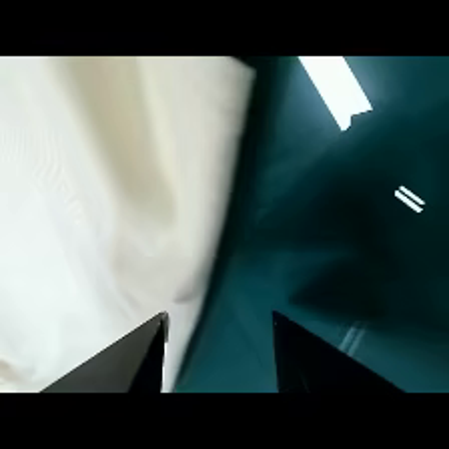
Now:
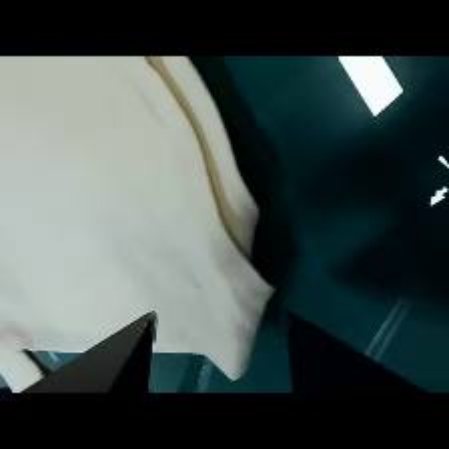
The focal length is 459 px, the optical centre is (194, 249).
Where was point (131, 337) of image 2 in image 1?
on the gripper
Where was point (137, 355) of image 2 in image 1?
on the gripper
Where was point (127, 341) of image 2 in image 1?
on the gripper
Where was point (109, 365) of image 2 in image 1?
on the gripper
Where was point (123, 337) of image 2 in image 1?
on the gripper
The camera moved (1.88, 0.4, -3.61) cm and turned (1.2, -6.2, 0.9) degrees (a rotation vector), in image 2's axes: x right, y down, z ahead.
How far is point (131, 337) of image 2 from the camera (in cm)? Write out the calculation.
Same point in image 1: it moves with the camera, so can't triangulate
Estimated depth: about 16.7 cm
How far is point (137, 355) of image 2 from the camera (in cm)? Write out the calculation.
Same point in image 1: it moves with the camera, so can't triangulate
Estimated depth: about 17.0 cm
